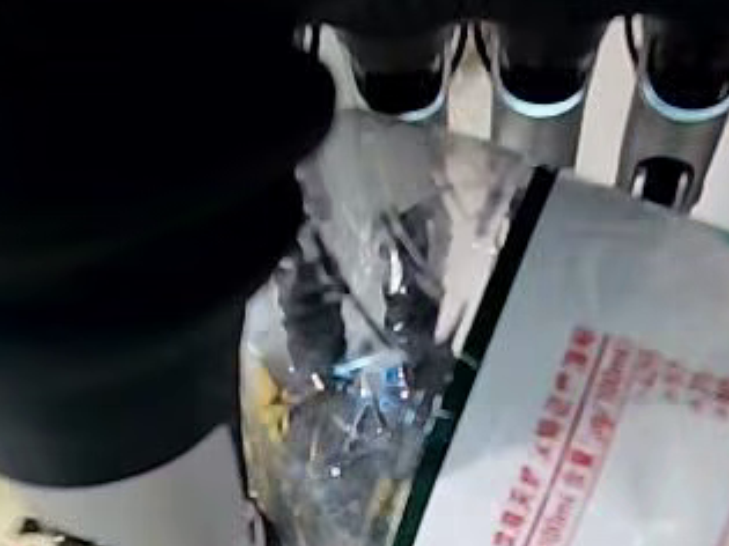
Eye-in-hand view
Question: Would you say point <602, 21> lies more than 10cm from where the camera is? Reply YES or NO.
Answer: NO

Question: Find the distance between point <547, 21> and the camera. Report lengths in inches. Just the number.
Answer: 3.0

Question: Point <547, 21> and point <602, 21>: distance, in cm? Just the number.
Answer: 0.8

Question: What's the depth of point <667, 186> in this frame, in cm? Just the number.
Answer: 14.4

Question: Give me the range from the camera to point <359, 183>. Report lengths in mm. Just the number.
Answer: 102

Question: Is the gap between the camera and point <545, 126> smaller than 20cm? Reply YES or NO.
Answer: YES

